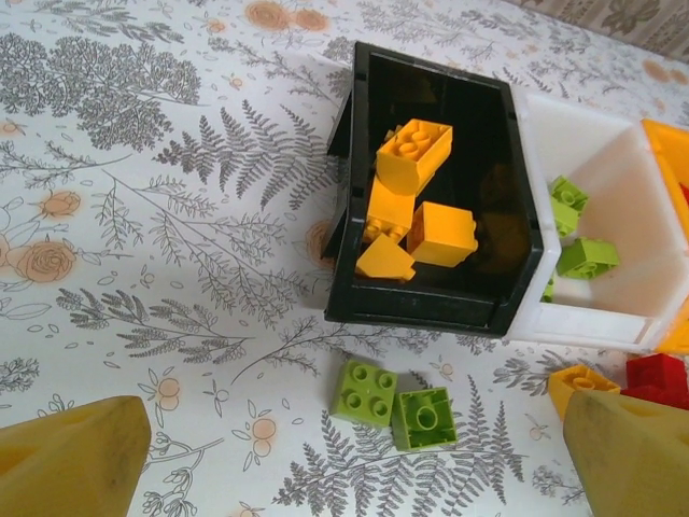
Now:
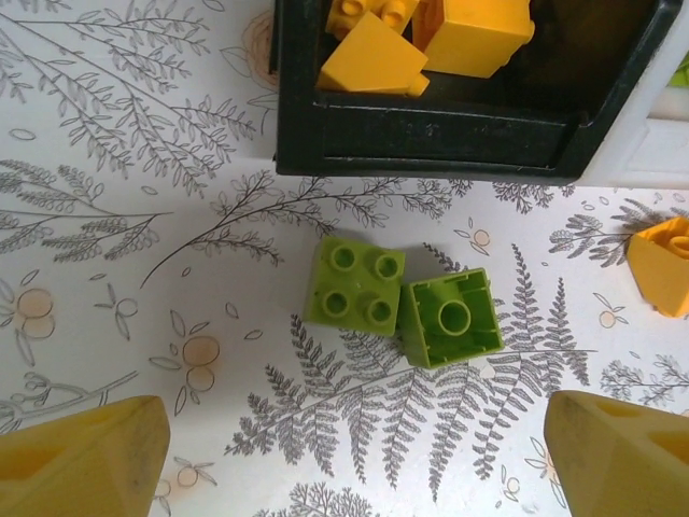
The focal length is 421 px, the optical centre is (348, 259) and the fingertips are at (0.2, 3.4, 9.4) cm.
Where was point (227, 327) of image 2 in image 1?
[282, 414]
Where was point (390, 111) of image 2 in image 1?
[392, 291]
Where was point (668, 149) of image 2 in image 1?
[557, 320]
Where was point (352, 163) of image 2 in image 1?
[369, 317]
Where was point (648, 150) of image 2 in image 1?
[545, 321]
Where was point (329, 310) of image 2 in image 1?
[350, 405]
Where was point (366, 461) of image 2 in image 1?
out of view
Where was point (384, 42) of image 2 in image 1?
[390, 250]
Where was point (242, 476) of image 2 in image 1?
out of view
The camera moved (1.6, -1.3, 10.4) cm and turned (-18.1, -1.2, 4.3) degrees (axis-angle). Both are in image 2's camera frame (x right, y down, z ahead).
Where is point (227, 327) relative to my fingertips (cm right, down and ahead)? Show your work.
Match in image 1: (282, 414)
Lens distortion: small
With the camera's turn undone = (282, 414) rotated by (18.1, 1.2, -4.3) degrees = (301, 278)
Disparity in x = 301 − 227 = 74 px
Pixels from centre = 301 − 348 = -47 px
Depth = (focal length × move right − pixels from centre × move ahead) ÷ disparity = (421 × 1.6 − (-47) × 10.4) ÷ 74 = (673.6 − (-488.8)) ÷ 74 = 1162.4 ÷ 74 = 15.7 cm
Right of the camera = (x − centre x) × depth ÷ focal length = (227 − 348) × 15.7 ÷ 421 = -4.5 cm
Down from the camera = (y − centre y) × depth ÷ focal length = (327 − 259) × 15.7 ÷ 421 = 2.5 cm
From the fingertips = (right, down, depth) − fingertips = (-4.5, 2.5, 15.7) − (0.2, 3.4, 9.4) = (-4.7, -0.9, 6.3) cm
Is that point where the fingertips would close? no
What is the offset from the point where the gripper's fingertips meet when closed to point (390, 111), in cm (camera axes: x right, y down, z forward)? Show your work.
Match in image 1: (392, 291)
Lens distortion: small
With the camera's turn undone = (392, 291) rotated by (18.1, 1.2, -4.3) degrees = (400, 152)
Disparity in y = 152 − 111 = 41 px
Pixels from centre = 152 − 259 = -107 px
Depth = (focal length × move down − pixels from centre × move ahead) ÷ disparity = (421 × (-1.3) − (-107) × 10.4) ÷ 41 = (-547.3 − (-1112.8)) ÷ 41 = 565.5 ÷ 41 = 13.8 cm
Right of the camera = (x − centre x) × depth ÷ focal length = (390 − 348) × 13.8 ÷ 421 = 1.4 cm
Down from the camera = (y − centre y) × depth ÷ focal length = (111 − 259) × 13.8 ÷ 421 = -4.9 cm
From the fingertips = (right, down, depth) − fingertips = (1.4, -4.9, 13.8) − (0.2, 3.4, 9.4) = (1.2, -8.3, 4.4) cm
Is that point where the fingertips would close? no
